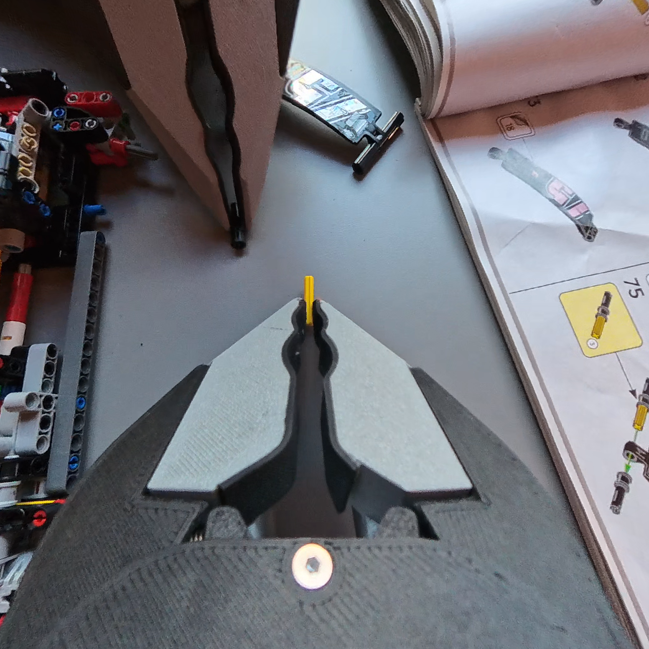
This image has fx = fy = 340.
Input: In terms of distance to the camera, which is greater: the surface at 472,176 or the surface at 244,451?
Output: surface at 472,176
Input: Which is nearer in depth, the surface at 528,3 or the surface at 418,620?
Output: surface at 418,620
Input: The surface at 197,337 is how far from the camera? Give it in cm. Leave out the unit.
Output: 15.5
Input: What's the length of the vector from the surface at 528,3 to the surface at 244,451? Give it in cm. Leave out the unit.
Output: 21.8
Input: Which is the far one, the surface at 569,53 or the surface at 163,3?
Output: surface at 569,53
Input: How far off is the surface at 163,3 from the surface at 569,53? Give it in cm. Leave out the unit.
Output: 17.6
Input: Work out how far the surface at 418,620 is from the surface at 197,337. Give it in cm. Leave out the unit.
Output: 13.7
